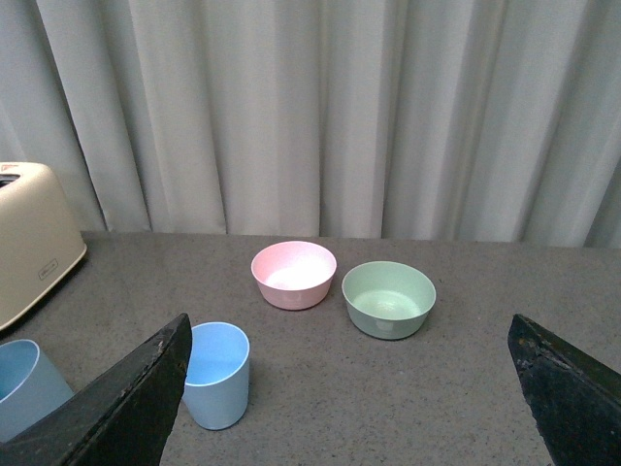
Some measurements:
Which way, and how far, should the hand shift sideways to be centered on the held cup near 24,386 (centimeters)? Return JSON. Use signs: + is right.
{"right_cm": -24.6}
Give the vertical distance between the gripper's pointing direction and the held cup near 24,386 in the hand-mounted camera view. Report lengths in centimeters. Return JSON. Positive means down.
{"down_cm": 19.6}
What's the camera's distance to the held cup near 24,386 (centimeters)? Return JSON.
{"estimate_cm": 31.7}
